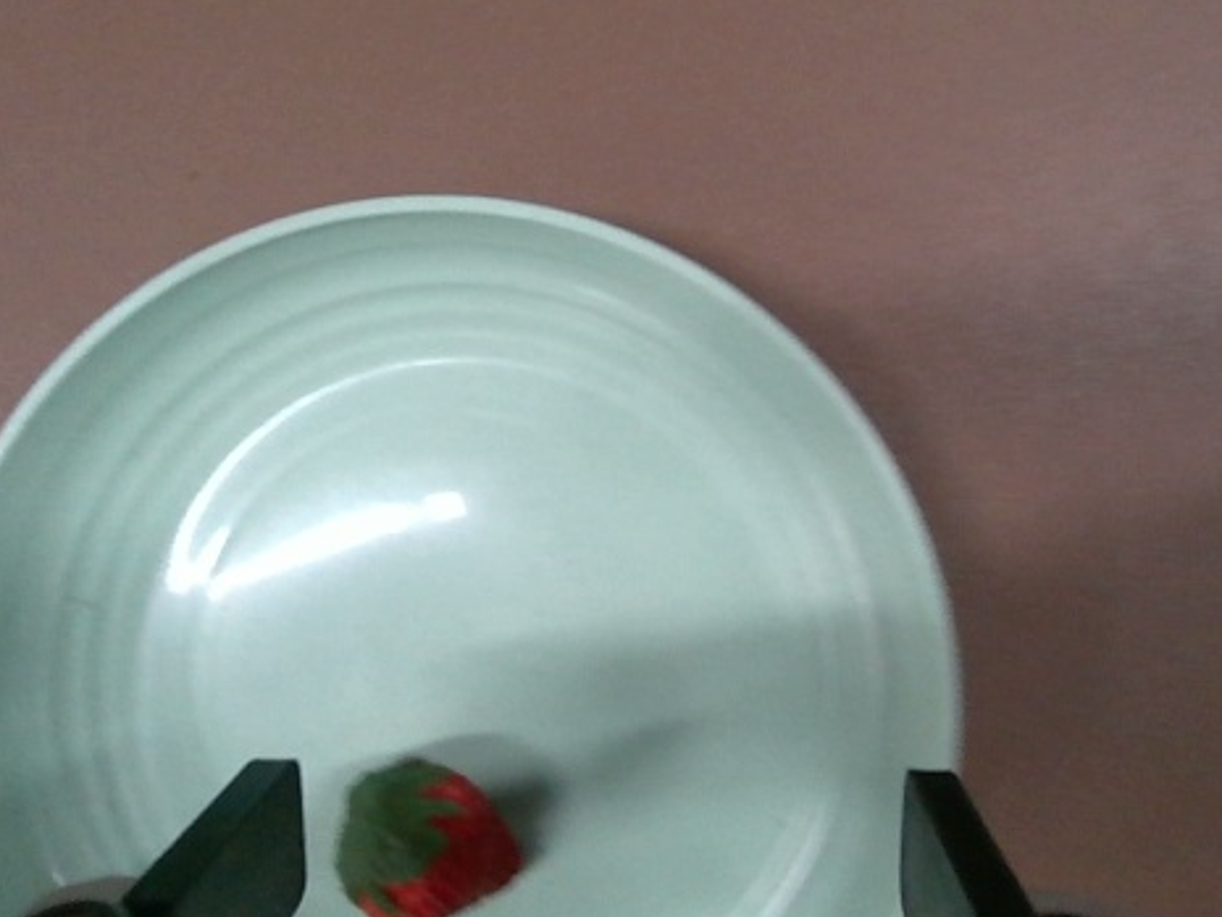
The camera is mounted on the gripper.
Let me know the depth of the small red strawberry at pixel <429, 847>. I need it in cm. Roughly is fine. 19
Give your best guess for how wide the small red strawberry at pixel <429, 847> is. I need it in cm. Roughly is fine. 3
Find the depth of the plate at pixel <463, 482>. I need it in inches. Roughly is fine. 8
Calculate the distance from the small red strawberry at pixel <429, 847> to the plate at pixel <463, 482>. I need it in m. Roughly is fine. 0.07
